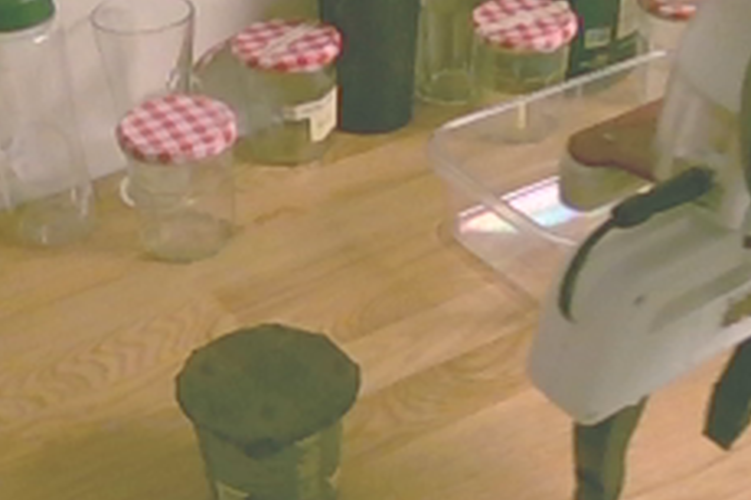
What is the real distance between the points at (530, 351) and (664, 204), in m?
0.077
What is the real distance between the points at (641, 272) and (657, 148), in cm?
5.9
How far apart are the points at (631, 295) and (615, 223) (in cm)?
2.9
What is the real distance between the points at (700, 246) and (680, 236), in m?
0.009
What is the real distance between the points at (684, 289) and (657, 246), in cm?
3.2
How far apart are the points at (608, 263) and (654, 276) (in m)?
0.018
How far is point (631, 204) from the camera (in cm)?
46.2
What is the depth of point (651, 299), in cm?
47.7
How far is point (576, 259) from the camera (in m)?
0.461
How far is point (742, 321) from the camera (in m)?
0.533
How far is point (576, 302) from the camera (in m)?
0.476
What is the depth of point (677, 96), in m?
0.473
